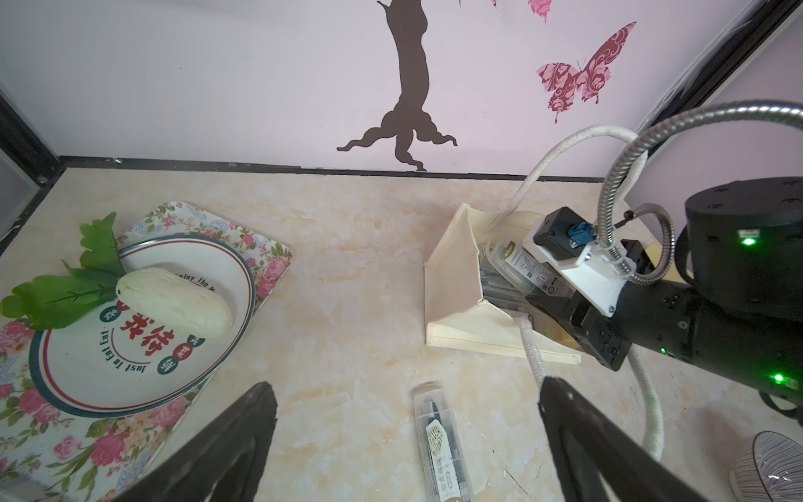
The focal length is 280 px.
Input: Determine if the end effector, advanced 6cm along its pointing direction, would still be short of the plate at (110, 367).
a) Yes
b) No
Output: a)
Input: from the fingertips, is the white toy vegetable under 24cm away
a) No
b) Yes
Output: a)
Input: You're trying to reach the plate. Move left or right?
a) left
b) right
Output: a)
